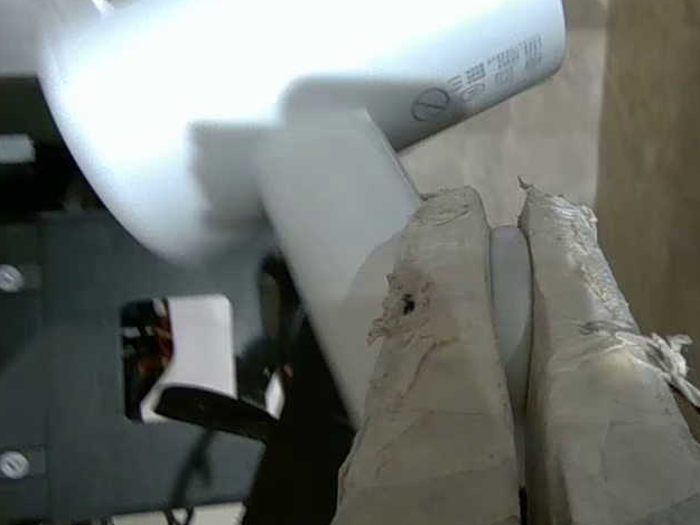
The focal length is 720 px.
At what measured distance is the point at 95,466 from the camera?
1.199ft

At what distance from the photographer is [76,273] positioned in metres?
0.367

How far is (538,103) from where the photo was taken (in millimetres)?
901

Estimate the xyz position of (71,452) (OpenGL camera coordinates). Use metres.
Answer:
(-0.133, -0.092, -0.365)

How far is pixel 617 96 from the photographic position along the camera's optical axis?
0.849 metres

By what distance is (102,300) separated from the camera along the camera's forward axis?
1.203ft

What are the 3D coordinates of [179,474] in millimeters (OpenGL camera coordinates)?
(-82, -104, -367)

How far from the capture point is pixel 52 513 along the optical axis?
0.366 m

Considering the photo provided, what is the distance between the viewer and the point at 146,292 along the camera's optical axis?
14.47 inches

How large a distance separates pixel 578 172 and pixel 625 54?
175 mm

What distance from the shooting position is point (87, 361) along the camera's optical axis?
366mm

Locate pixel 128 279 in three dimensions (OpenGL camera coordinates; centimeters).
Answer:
(-10.7, -0.8, -36.8)

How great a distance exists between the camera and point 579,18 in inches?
33.80

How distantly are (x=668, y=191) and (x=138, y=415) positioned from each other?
1.954ft

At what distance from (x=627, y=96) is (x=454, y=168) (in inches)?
9.31

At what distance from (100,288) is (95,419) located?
0.064 metres
